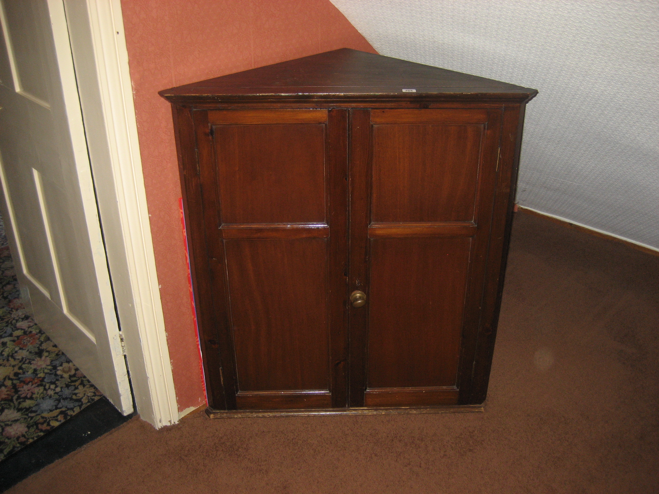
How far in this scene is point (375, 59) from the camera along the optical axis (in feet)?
6.29

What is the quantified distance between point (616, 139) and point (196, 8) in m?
1.43

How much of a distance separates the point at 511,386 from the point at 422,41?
4.55 feet

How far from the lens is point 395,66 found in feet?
6.00

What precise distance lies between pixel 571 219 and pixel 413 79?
7.18 ft

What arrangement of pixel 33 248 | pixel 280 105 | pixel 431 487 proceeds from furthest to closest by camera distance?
pixel 33 248, pixel 431 487, pixel 280 105

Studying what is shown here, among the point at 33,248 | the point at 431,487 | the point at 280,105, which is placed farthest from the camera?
the point at 33,248

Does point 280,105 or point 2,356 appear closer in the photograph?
point 280,105

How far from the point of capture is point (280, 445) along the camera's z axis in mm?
1928

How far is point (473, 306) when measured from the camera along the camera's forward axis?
72.5 inches

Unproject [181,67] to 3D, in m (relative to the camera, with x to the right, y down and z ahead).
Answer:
(-0.44, -0.53, 1.59)

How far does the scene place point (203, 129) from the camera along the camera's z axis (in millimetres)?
1535

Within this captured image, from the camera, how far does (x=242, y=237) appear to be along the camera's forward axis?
169cm

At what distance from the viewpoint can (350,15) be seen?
1.97 meters

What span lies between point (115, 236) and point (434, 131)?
3.36 feet

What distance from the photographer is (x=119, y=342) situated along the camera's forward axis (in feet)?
6.34

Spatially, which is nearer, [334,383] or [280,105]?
[280,105]

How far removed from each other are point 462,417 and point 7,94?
2001 mm

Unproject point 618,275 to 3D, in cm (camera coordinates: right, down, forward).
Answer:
(159, 16, 298)

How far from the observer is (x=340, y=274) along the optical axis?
177cm

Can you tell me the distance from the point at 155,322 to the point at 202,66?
85 cm

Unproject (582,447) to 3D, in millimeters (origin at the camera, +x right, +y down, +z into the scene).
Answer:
(898, 713, 1924)
